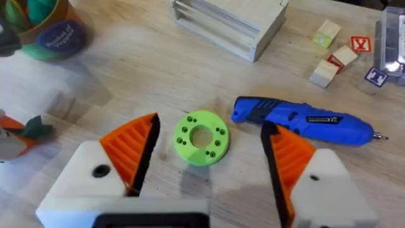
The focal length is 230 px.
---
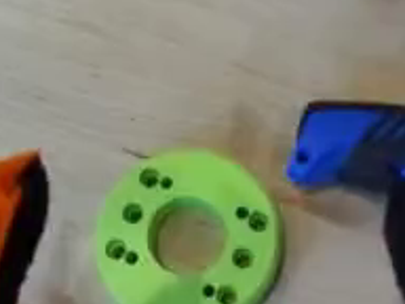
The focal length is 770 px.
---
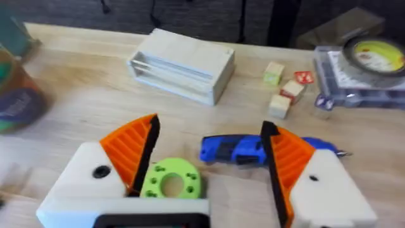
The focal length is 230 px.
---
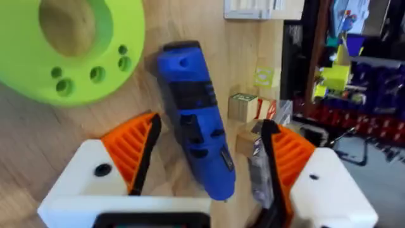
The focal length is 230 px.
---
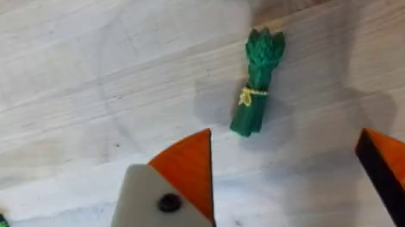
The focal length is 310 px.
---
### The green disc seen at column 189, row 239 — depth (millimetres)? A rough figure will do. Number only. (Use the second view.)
378

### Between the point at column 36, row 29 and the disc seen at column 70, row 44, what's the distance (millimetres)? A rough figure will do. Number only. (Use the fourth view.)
28

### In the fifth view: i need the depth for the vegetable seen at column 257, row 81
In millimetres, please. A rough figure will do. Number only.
284

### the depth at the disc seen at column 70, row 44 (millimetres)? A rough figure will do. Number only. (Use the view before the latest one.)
134

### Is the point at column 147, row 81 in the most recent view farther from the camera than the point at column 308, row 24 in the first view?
No

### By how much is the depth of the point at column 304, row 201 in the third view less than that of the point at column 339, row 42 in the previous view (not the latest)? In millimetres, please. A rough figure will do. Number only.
1109

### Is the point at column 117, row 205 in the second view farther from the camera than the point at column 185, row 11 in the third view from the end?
No

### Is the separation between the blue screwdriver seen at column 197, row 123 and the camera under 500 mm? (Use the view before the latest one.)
Yes

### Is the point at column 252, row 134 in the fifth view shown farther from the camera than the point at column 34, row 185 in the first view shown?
No

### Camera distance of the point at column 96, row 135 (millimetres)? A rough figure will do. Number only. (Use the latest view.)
357

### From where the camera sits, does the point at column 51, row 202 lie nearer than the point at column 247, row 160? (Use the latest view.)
No

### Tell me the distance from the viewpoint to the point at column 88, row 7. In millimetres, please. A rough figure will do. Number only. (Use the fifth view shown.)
321

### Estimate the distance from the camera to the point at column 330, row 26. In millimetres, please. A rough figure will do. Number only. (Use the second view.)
419

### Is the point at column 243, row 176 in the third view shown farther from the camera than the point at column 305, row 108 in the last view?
Yes

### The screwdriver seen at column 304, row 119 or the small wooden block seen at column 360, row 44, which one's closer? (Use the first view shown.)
screwdriver

